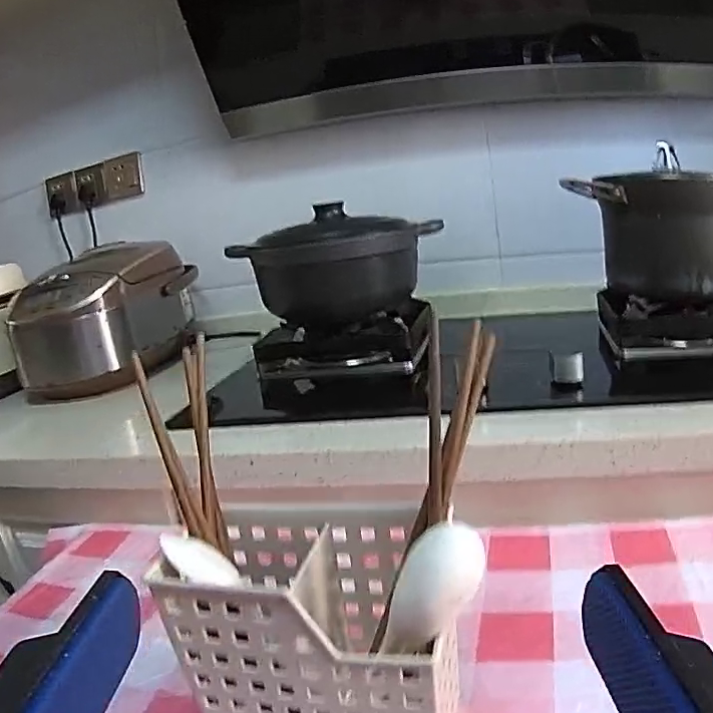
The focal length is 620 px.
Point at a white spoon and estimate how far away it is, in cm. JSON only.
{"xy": [439, 578], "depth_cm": 27.2}
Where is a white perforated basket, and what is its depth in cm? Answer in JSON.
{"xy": [289, 687], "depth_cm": 30.6}
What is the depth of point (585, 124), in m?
0.941
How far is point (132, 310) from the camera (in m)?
0.912
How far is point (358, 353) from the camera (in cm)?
78.8
